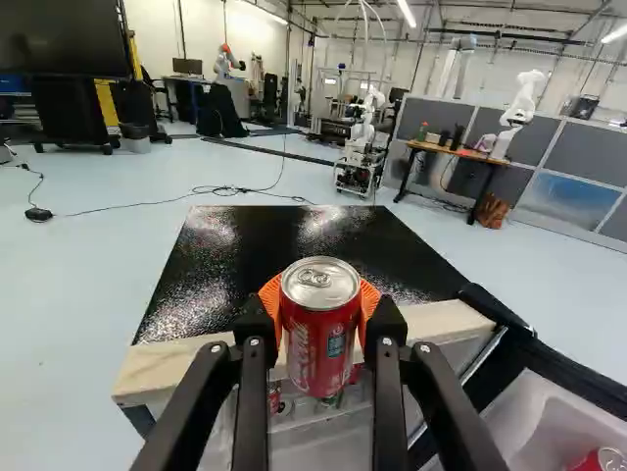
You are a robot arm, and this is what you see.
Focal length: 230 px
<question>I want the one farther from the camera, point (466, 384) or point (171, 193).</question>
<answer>point (171, 193)</answer>
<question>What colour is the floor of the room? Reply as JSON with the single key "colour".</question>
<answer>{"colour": "light blue"}</answer>
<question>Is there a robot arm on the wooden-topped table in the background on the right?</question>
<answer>Yes, a white robot arm is on that table.</answer>
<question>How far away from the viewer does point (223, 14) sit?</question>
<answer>5.79 m</answer>
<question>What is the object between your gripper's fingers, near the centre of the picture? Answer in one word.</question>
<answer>Can</answer>
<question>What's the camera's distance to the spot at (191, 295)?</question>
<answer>0.32 m</answer>
